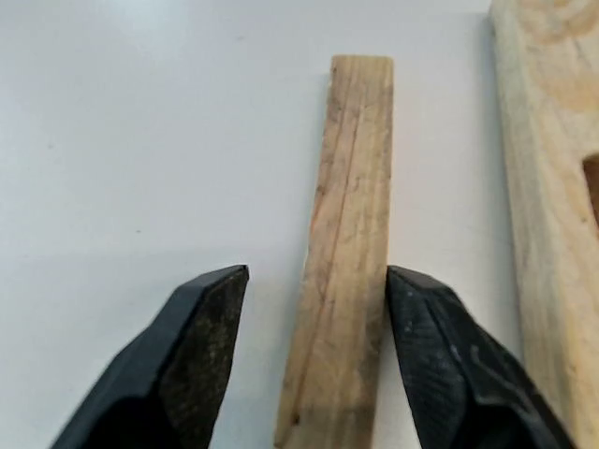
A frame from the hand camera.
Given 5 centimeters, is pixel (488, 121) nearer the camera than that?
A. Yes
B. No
B. No
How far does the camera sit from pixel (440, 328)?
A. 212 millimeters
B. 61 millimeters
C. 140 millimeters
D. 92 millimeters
B. 61 millimeters
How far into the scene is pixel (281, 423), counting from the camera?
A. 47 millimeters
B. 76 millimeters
B. 76 millimeters
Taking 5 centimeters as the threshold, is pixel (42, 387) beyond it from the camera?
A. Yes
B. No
A. Yes
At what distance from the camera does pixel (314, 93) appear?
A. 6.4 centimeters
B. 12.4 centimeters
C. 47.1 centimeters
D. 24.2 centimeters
B. 12.4 centimeters
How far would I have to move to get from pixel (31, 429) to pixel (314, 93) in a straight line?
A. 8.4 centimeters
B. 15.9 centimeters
B. 15.9 centimeters
